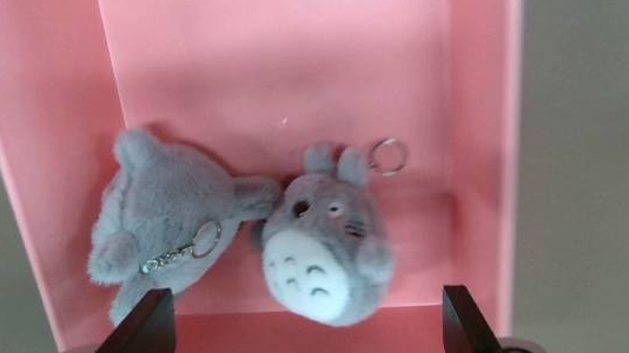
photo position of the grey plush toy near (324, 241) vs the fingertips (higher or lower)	higher
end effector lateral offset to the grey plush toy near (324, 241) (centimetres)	right: 0.4
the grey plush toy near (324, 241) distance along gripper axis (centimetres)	9.9
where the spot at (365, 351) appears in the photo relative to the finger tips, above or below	below
